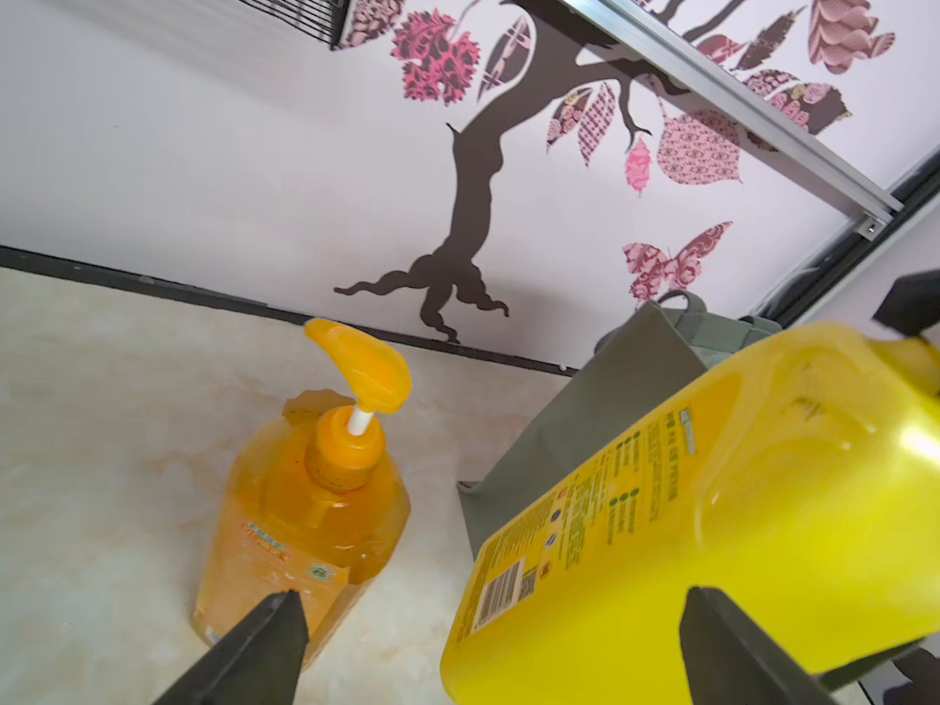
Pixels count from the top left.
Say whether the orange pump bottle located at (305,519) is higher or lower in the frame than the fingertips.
higher

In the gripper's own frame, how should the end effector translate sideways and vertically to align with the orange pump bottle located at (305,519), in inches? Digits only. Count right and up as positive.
-3.5, -3.2

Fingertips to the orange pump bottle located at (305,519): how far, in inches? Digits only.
6.3

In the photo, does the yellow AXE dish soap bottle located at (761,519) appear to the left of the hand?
no

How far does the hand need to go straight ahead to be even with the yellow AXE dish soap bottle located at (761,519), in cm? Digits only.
3.0

